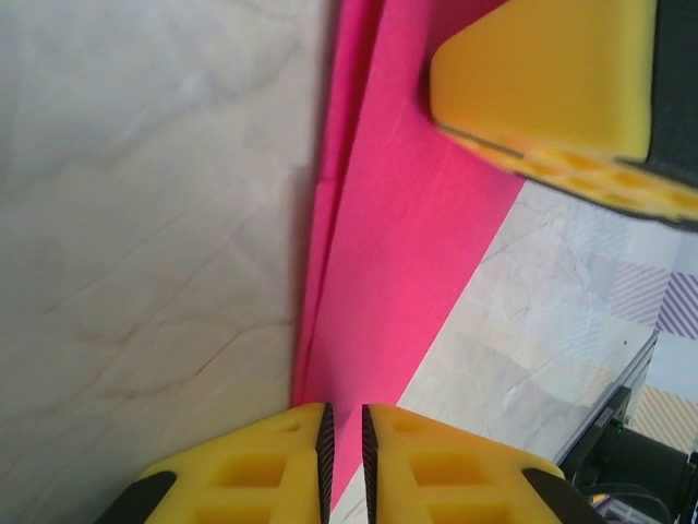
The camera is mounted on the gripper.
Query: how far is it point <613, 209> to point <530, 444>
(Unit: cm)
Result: 17.3
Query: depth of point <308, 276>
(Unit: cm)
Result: 8.0
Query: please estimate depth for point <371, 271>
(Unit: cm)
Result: 9.3
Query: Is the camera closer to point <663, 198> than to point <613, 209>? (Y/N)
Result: Y
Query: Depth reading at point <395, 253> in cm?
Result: 9.8
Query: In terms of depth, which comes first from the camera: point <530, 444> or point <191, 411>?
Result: point <191, 411>
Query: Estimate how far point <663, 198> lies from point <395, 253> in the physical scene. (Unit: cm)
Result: 5.5
